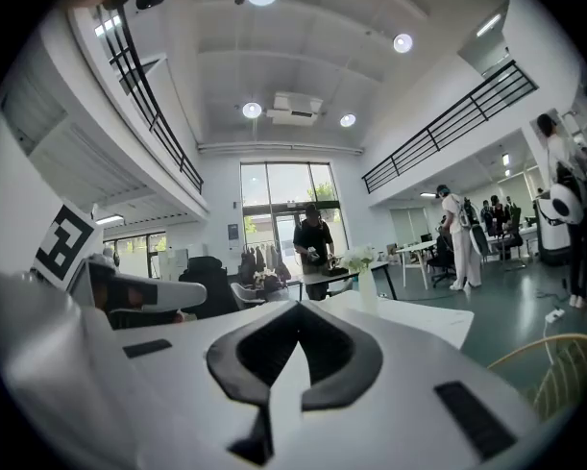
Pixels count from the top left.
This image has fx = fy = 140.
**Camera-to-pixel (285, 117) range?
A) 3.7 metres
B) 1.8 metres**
A

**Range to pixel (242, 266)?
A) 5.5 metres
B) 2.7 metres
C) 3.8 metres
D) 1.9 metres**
C

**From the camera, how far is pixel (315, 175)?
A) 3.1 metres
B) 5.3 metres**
B

